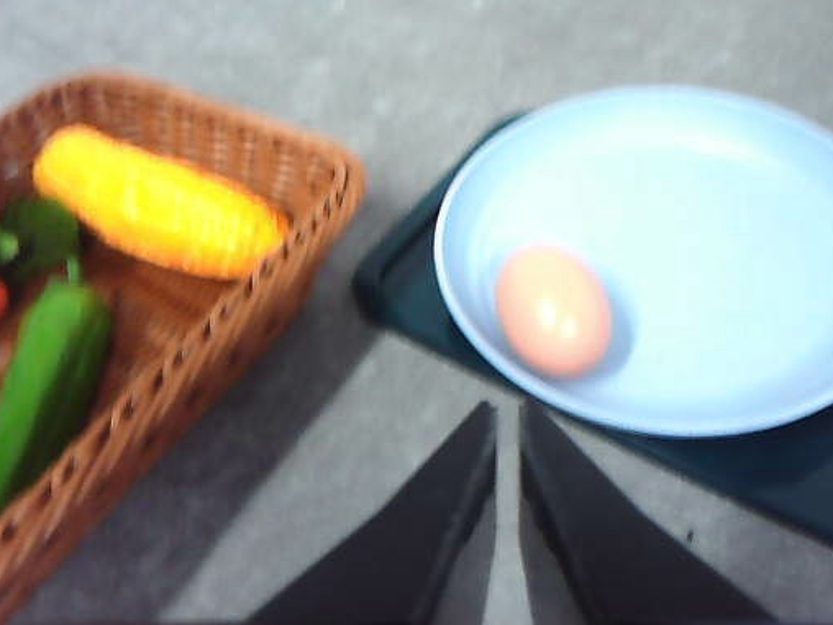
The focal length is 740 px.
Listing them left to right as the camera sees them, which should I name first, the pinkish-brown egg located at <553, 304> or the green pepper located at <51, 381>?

The green pepper.

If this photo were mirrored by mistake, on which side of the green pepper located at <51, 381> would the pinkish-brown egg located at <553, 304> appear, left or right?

Left.

